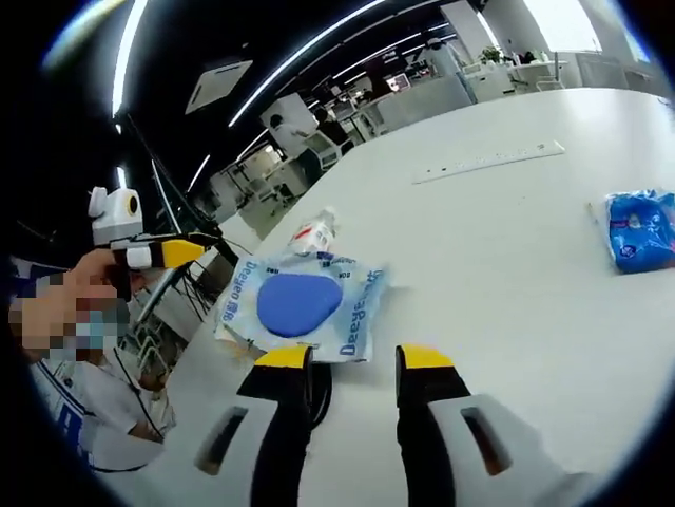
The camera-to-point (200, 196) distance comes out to 14.4 feet.
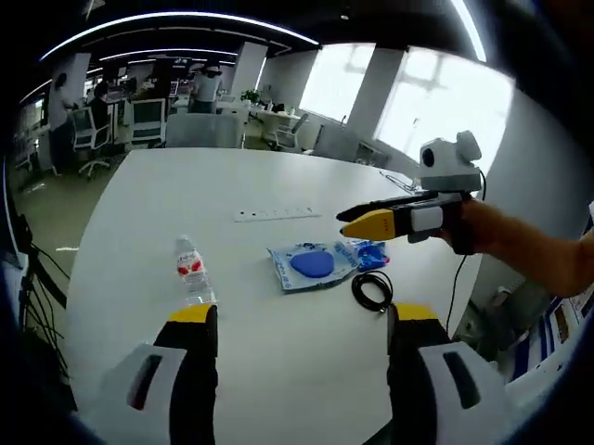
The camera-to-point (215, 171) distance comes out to 2.3 feet.
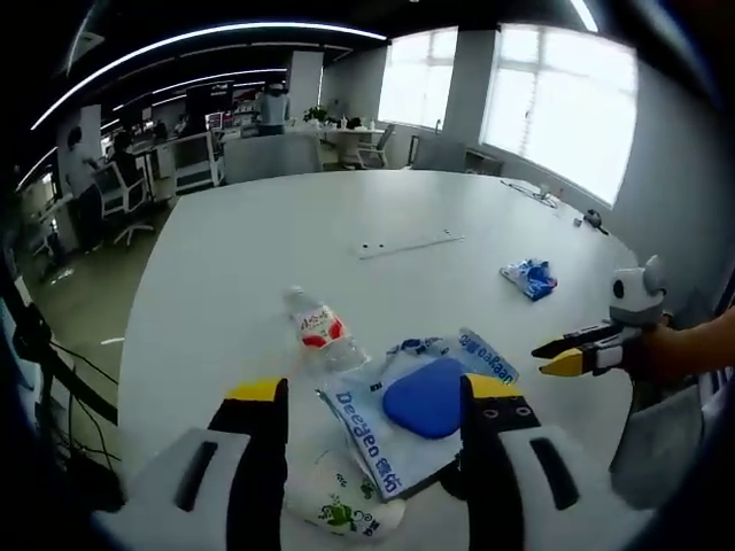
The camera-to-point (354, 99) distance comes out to 14.6 feet.
